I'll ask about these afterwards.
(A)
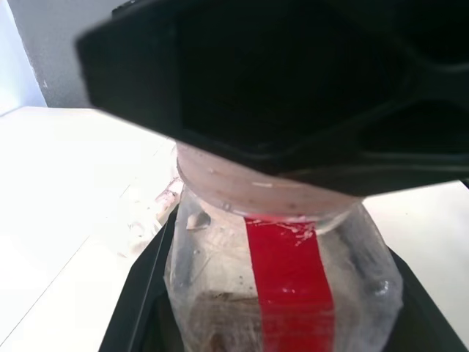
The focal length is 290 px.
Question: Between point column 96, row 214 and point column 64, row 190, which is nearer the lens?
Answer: Point column 96, row 214

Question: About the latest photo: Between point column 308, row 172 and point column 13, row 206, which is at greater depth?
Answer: Point column 13, row 206

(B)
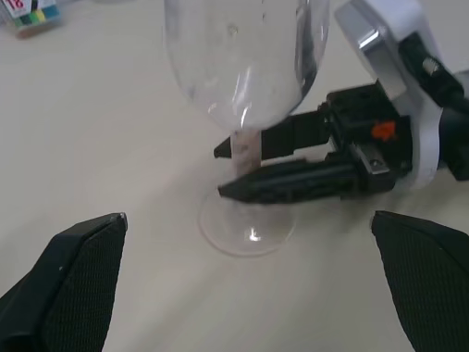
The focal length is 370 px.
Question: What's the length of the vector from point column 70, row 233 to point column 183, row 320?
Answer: 137 mm

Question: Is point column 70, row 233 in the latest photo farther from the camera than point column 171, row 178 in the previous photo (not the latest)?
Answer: No

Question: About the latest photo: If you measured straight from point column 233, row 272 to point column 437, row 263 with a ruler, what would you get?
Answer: 157 mm

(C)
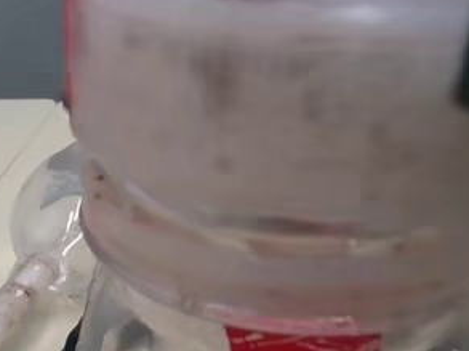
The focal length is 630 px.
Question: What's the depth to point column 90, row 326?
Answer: 67 mm

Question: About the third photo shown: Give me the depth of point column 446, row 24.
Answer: 61 mm

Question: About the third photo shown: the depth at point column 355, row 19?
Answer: 62 mm

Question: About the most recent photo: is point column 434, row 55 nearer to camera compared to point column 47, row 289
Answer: Yes

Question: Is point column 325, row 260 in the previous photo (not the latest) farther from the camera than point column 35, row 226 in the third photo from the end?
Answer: No

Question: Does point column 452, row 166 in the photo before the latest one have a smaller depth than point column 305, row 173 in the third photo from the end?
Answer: No

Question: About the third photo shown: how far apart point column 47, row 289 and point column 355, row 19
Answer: 277 mm

